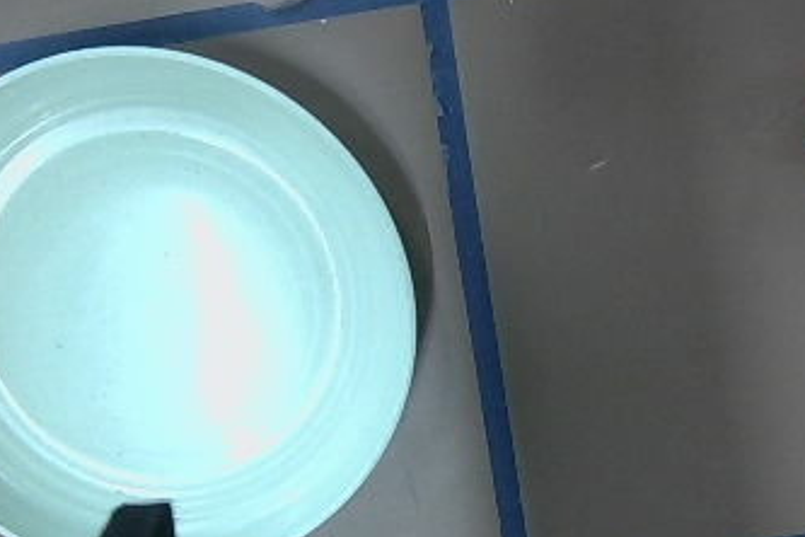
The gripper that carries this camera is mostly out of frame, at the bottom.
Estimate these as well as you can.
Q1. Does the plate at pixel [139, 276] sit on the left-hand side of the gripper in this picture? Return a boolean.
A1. True

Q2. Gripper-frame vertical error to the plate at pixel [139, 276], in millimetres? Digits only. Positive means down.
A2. 27

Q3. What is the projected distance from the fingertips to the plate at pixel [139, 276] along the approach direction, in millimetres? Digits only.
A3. 263

